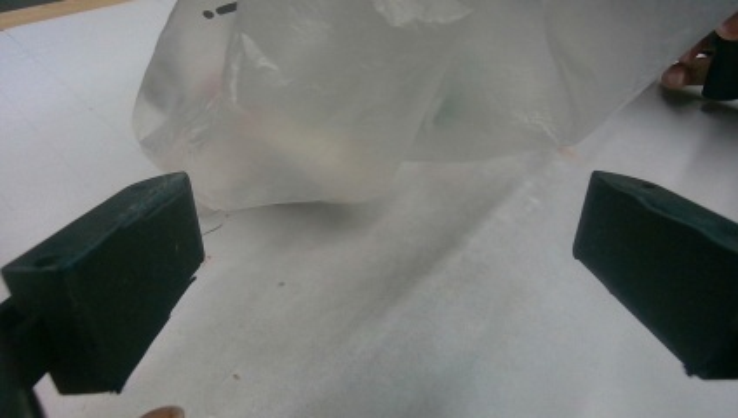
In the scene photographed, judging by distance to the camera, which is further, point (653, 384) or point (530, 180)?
point (530, 180)

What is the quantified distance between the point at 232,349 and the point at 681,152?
11.10 inches

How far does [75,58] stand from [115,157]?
13.1cm

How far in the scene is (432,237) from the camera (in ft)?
0.586

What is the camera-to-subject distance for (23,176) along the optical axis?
0.188m

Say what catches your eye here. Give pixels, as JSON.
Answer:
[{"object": "bag", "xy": [366, 96]}]

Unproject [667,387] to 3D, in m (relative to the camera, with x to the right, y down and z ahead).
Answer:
(0.110, 0.066, 0.139)

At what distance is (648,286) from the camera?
7.0 centimetres

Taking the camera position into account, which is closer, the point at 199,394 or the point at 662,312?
the point at 662,312

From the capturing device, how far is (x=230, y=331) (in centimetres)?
14.3

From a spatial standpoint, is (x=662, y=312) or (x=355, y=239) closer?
(x=662, y=312)

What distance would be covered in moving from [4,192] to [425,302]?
0.206 meters

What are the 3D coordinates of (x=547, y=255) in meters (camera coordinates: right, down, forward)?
(0.083, 0.021, 0.176)

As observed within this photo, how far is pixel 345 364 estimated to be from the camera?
0.450 ft

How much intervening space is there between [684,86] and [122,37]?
447mm

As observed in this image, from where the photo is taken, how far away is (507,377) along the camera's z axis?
138 millimetres

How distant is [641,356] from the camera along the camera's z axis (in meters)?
0.146

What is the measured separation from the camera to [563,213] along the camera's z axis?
0.639 ft
